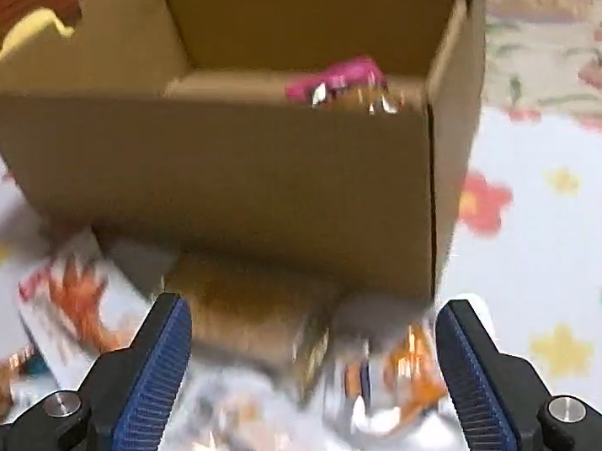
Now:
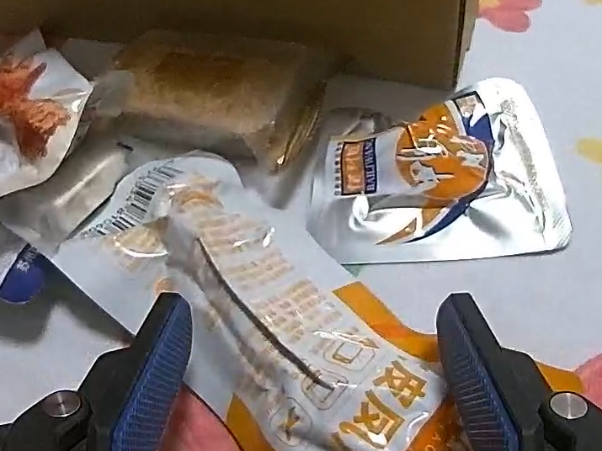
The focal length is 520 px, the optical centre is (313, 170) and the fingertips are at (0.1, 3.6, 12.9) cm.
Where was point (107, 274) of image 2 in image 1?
out of view
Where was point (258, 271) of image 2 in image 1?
out of view
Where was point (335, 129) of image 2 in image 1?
[340, 350]
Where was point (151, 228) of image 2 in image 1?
[216, 436]
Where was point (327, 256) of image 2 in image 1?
[339, 445]
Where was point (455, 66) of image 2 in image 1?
[431, 290]
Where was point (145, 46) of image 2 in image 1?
[190, 275]
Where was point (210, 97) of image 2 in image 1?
[246, 327]
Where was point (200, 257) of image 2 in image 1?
out of view
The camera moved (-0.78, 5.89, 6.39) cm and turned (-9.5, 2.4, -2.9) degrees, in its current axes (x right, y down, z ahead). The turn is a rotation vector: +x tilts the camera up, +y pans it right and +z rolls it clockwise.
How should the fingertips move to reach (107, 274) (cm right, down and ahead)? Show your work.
Match in image 1: out of view, so can't triangulate
Depth by eye ≈ 14.3 cm
Right of the camera ≈ -6.1 cm
Down from the camera ≈ 3.1 cm
From the fingertips = (right, down, depth) - fingertips = (-6.1, 3.1, 14.3) - (0.1, 3.6, 12.9) = (-6.2, -0.5, 1.4) cm
If I closed now, would that point be between the fingertips? no
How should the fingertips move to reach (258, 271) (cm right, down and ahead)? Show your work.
Match in image 1: out of view, so can't triangulate
Depth by eye ≈ 13.3 cm
Right of the camera = (x - centre x) × depth / focal length = (258 - 313) × 13.3 / 520 = -1.4 cm
Down from the camera = (y - centre y) × depth / focal length = (271 - 170) × 13.3 / 520 = 2.6 cm
From the fingertips = (right, down, depth) - fingertips = (-1.4, 2.6, 13.3) - (0.1, 3.6, 12.9) = (-1.5, -1.0, 0.4) cm
If I closed now, would that point be between the fingertips? maybe
